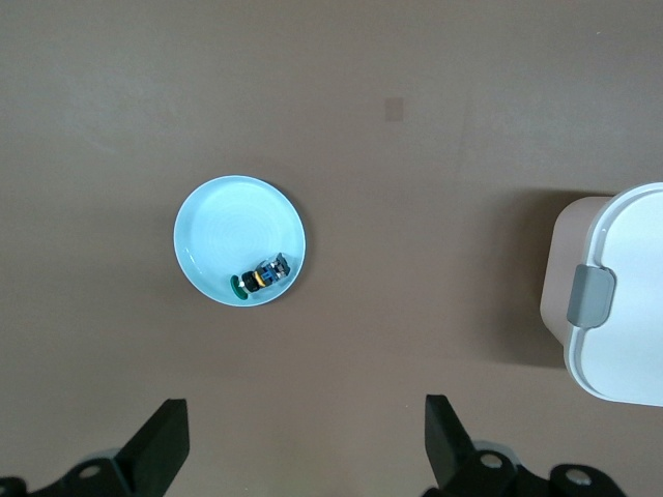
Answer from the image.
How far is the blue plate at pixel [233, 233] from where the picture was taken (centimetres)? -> roughly 56.7 centimetres
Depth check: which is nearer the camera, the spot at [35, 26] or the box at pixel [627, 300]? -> the box at pixel [627, 300]
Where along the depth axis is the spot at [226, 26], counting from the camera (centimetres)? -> roughly 51.2 centimetres
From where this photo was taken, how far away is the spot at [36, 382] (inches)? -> roughly 25.1 inches
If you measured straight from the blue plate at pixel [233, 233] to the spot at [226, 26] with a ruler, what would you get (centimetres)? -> roughly 27.0 centimetres
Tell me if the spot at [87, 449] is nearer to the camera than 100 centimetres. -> yes
